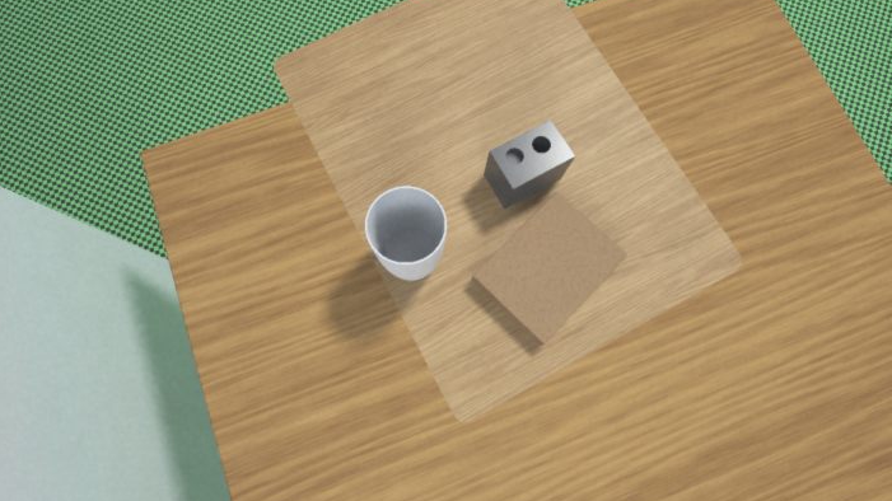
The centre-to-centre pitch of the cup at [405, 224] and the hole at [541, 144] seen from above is 154 millimetres.
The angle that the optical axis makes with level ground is 76 degrees.
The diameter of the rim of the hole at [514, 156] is 17 millimetres.
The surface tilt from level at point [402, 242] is 0 degrees.
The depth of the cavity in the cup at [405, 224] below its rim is 100 millimetres.
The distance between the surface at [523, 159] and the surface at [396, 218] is 132 millimetres.
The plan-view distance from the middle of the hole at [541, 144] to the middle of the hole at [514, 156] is 28 millimetres.
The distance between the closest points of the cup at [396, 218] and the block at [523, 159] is 74 millimetres.
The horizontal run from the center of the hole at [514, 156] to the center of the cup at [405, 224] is 127 millimetres.
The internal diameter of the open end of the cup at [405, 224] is 64 millimetres.
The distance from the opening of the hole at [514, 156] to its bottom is 8 millimetres.
